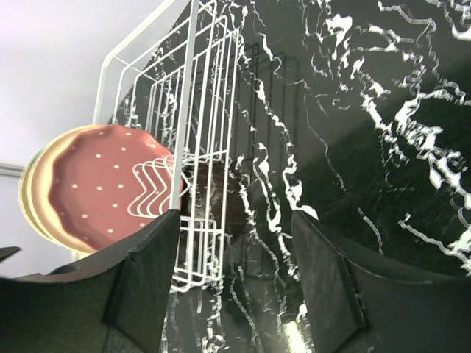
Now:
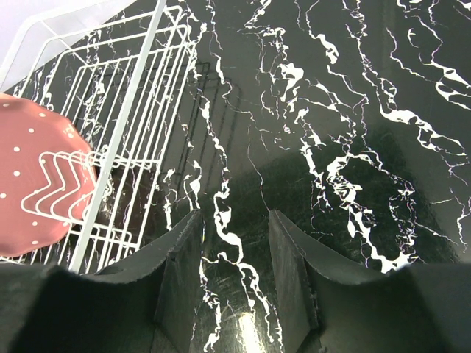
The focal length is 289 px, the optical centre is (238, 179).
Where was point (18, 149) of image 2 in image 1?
[118, 166]
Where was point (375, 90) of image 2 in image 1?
[443, 10]
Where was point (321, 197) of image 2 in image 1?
[393, 150]
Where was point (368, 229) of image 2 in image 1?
[457, 175]
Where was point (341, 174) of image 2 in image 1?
[413, 120]
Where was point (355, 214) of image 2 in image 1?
[438, 161]
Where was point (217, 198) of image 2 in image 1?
[286, 174]
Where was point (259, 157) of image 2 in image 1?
[320, 124]
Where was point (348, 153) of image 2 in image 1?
[419, 93]
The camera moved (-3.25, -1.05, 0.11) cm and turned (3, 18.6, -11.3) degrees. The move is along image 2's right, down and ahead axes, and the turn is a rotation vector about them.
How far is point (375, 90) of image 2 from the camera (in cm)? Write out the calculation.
In image 1: (443, 10)
Lens distortion: small
With the camera's turn undone = (443, 10) rotated by (-3, -18.6, 11.3) degrees = (344, 81)
Shift in x = 344 - 375 = -31 px
Pixels from centre = 344 - 238 = 106 px
Depth = (focal length · move right - pixels from centre · move ahead) / shift = (289 · (-3.25) - 106 · 0.11) / (-31) = (-939.25 - 11.66) / (-31) = -950.91 / (-31) = 30.7 cm
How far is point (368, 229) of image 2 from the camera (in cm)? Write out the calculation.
In image 1: (457, 175)
Lens distortion: small
With the camera's turn undone = (457, 175) rotated by (-3, -18.6, 11.3) degrees = (332, 218)
Shift in x = 332 - 368 = -36 px
Pixels from centre = 332 - 238 = 94 px
Depth = (focal length · move right - pixels from centre · move ahead) / shift = (289 · (-3.25) - 94 · 0.11) / (-36) = (-939.25 - 10.34) / (-36) = -949.59 / (-36) = 26.4 cm
